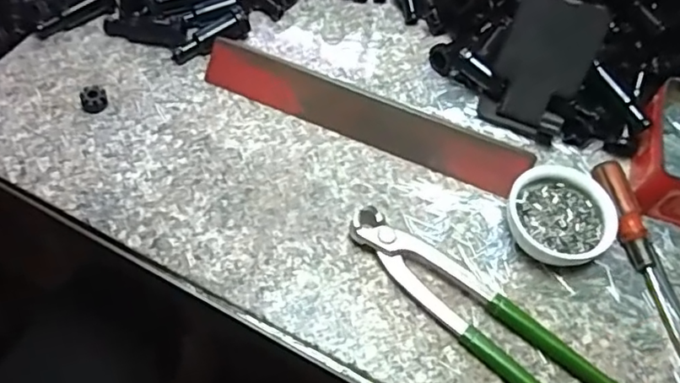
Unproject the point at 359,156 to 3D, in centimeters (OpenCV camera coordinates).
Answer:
(1.5, -2.7, 45.1)

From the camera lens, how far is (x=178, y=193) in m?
0.42

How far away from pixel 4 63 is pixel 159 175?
17.4cm

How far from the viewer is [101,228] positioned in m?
0.40

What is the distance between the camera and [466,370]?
14.52 inches

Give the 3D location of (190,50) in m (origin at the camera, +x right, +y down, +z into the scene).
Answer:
(-0.124, -0.117, 0.489)

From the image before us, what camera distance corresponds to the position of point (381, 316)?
383 millimetres

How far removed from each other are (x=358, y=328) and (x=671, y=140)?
0.934 feet

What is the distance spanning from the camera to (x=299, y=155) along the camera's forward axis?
0.45m

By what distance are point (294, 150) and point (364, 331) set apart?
0.15 m

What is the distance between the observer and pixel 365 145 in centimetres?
45.7

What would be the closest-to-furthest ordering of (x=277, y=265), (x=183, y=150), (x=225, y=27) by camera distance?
(x=277, y=265) < (x=183, y=150) < (x=225, y=27)

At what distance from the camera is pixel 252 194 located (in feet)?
1.40

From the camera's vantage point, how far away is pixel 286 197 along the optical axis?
16.77 inches

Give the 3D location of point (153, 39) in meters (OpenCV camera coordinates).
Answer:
(-0.155, -0.127, 0.494)

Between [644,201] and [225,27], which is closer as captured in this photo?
[644,201]

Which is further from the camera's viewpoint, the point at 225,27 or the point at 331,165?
the point at 225,27

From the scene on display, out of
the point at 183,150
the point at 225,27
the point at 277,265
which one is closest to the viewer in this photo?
the point at 277,265

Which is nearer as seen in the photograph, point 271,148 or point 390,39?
point 271,148

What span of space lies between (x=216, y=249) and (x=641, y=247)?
29.3 cm

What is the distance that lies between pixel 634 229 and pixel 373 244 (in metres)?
0.18

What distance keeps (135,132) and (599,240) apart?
0.34 m

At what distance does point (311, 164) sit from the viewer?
1.453ft
